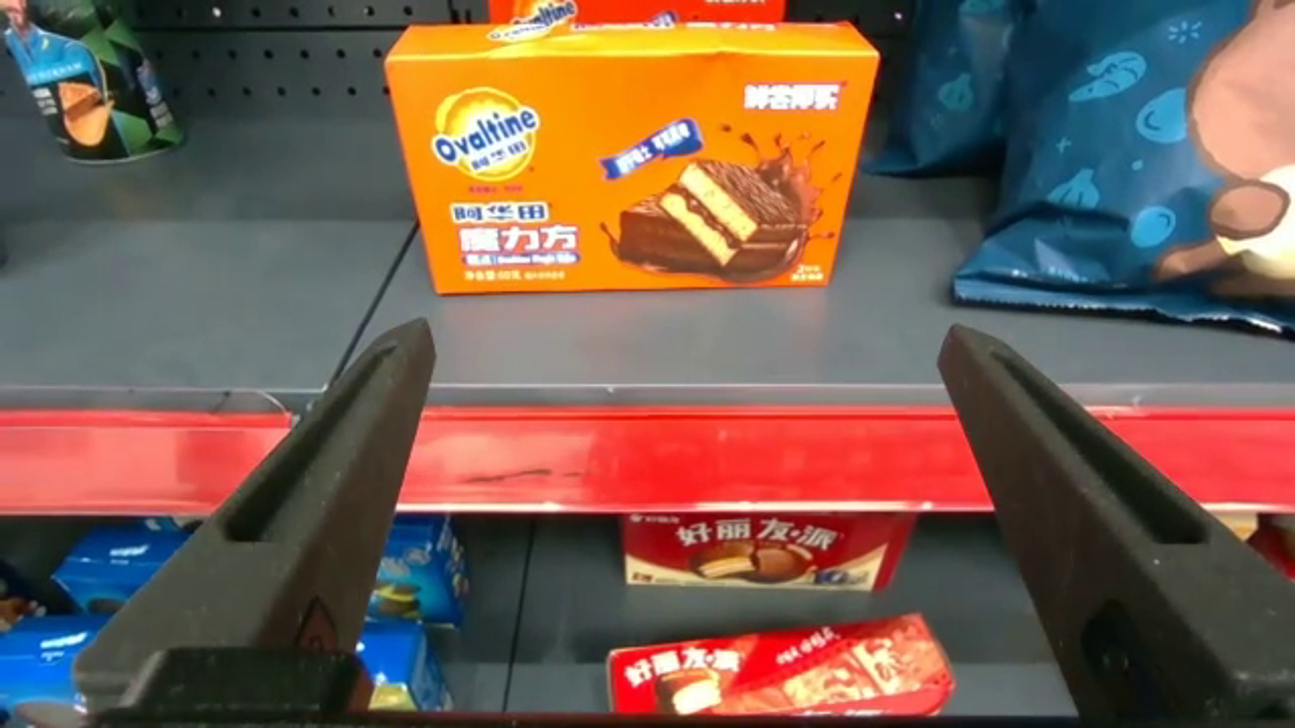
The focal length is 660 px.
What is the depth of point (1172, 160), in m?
0.282
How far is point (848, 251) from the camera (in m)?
0.368
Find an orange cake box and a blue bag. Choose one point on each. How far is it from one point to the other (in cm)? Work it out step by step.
Orange cake box: pixel (632, 152), depth ≈ 29.6 cm
Blue bag: pixel (1144, 221), depth ≈ 29.1 cm
Difference across the image ≈ 22.9 cm
Depth difference = 29.6 - 29.1 = 0.5 cm
Distance = sqrt(difference across the image^2 + depth difference^2) = sqrt(22.9^2 + 0.5^2) = 22.9 cm
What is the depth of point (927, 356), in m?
0.299
